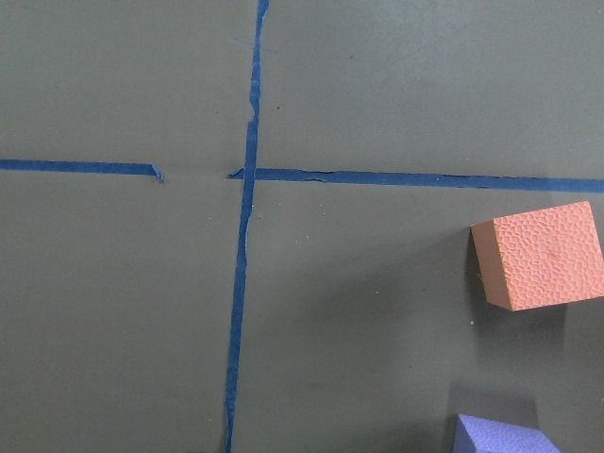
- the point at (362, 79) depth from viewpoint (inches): 14.3
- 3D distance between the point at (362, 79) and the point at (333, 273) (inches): 6.4
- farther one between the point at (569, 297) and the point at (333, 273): point at (333, 273)
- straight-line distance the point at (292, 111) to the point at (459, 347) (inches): 9.2
